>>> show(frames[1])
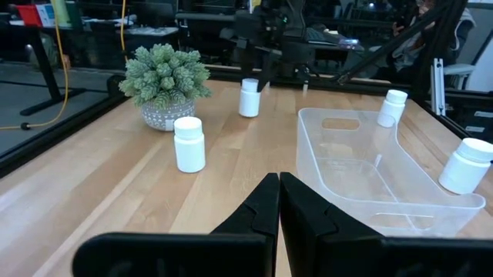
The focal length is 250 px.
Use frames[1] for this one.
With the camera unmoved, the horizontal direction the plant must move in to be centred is right.
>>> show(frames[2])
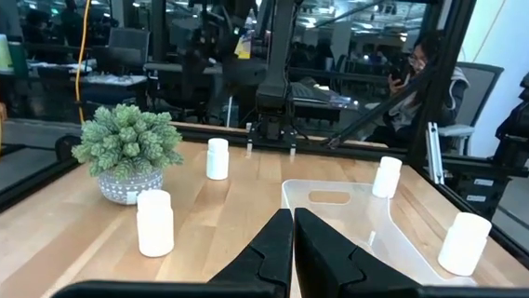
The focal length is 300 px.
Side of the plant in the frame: left.
